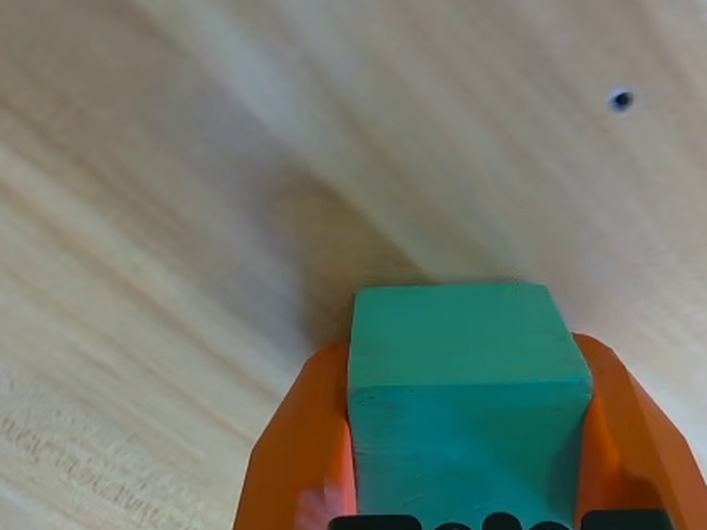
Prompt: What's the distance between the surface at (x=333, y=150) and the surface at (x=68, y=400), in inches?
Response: ~3.3 in

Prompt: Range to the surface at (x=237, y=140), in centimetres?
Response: 13.2 cm.

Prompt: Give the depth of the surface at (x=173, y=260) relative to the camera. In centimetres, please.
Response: 14.2 cm, roughly.

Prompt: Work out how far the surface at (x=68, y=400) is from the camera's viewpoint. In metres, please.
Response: Its depth is about 0.156 m.

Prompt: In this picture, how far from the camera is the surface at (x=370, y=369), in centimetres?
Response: Maybe 11.1 cm.

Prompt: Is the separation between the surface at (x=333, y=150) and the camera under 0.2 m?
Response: yep

